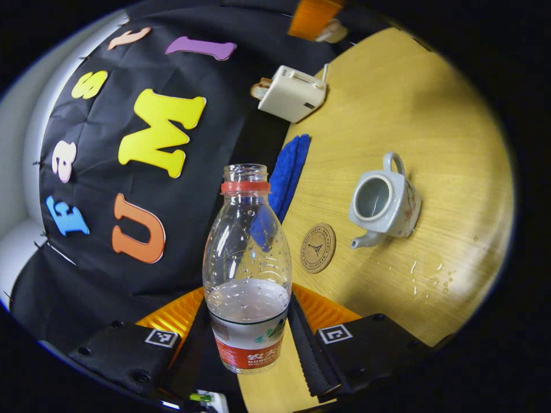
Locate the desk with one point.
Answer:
(399, 115)

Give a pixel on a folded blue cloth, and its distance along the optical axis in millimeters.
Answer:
(288, 171), 447 millimeters

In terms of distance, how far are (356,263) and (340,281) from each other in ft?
0.113

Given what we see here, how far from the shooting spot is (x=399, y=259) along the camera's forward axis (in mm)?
146

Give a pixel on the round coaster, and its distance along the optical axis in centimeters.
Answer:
[317,247], 28.2 centimeters

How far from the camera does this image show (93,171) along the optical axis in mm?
449

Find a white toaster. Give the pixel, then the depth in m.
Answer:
(291, 93), 0.377 m

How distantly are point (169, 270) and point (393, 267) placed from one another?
0.733m

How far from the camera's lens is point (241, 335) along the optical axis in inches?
3.28

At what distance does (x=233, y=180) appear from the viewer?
0.093 metres

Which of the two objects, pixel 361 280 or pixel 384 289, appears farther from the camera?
pixel 361 280

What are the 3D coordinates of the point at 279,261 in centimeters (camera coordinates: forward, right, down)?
(9.8, 0.3, 3.4)

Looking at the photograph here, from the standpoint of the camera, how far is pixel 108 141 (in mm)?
429

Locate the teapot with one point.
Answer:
[384, 202]

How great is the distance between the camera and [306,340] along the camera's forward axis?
65 mm

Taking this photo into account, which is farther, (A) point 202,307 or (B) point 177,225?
(B) point 177,225

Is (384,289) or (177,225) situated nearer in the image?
(384,289)

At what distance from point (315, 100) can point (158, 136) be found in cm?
50.1

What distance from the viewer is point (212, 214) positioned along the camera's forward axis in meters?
0.590

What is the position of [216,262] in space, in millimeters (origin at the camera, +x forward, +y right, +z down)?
(90, -31, 34)

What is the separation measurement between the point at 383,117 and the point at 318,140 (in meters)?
0.205

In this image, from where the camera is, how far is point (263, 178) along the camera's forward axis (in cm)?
9.8
